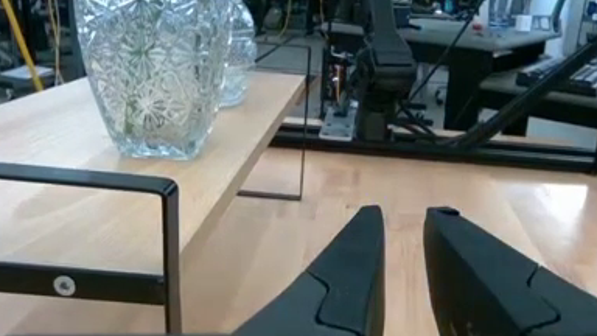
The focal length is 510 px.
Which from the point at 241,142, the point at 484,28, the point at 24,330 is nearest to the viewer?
the point at 241,142

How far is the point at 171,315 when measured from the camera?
0.600ft

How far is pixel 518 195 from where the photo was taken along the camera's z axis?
650 mm

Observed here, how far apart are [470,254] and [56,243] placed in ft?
0.551

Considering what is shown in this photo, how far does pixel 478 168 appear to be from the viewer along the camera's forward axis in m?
0.740

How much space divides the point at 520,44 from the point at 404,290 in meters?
0.968

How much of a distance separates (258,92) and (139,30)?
0.215 meters

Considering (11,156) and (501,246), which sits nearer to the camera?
(501,246)

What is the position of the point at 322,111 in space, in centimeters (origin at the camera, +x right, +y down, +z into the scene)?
(4.4, -9.9, 87.2)

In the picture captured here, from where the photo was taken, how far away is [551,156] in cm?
75.6

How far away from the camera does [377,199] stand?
61.6 cm

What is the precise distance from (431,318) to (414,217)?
7.25 inches

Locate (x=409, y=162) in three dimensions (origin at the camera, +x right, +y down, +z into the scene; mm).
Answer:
(169, -9, 748)

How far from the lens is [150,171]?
0.886ft

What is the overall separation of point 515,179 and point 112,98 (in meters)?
0.602

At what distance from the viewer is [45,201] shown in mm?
228

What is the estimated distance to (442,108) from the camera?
45.12 inches

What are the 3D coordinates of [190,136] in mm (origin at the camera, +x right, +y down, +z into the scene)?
(-58, -18, 281)

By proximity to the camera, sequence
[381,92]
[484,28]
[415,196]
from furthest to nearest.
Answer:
[484,28]
[381,92]
[415,196]

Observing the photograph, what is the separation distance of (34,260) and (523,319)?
176 millimetres

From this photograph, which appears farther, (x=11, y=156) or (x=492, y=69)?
(x=492, y=69)

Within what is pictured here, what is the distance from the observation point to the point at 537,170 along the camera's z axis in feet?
2.446

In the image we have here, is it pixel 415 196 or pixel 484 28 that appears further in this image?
pixel 484 28
